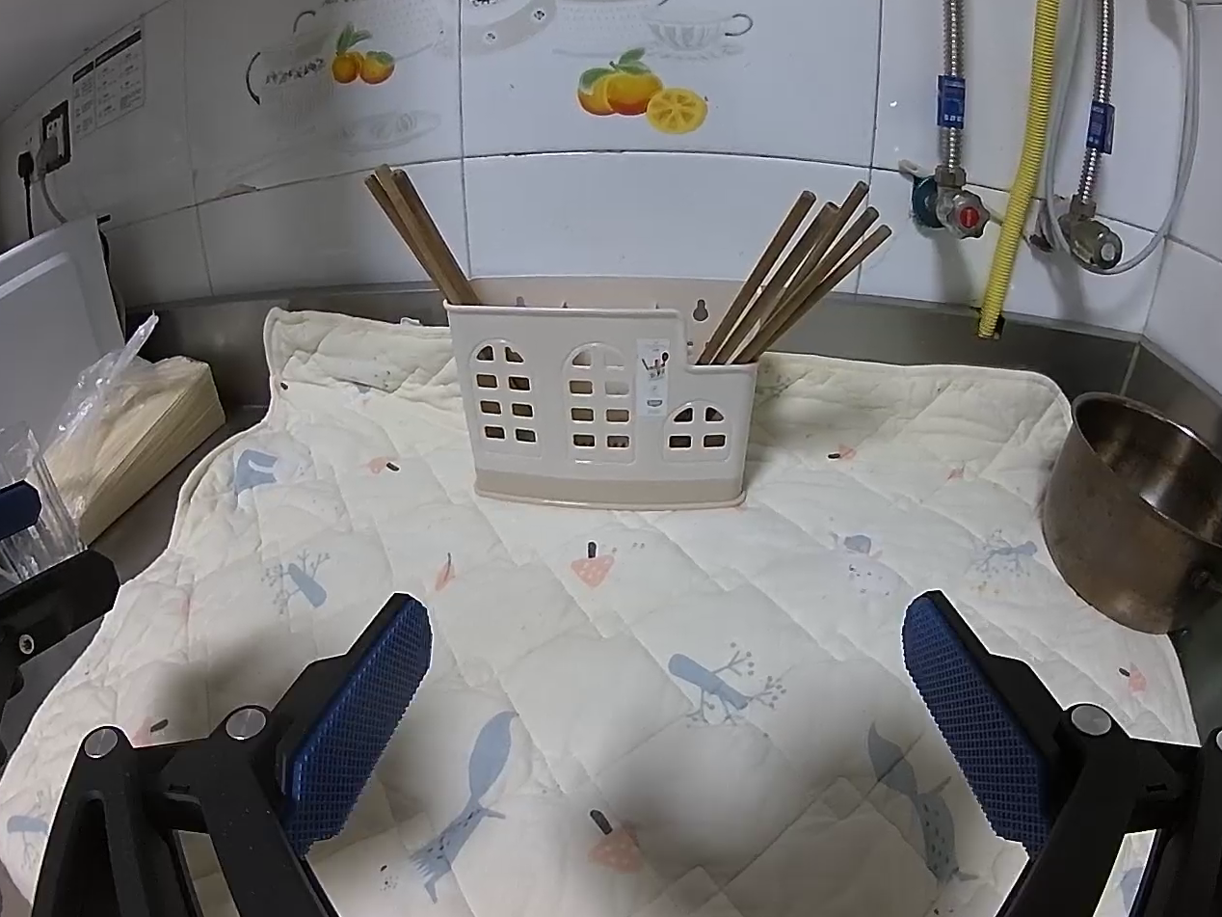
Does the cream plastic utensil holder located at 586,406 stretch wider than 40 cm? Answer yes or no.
No
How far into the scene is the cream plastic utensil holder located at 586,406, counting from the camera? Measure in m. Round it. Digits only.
0.37
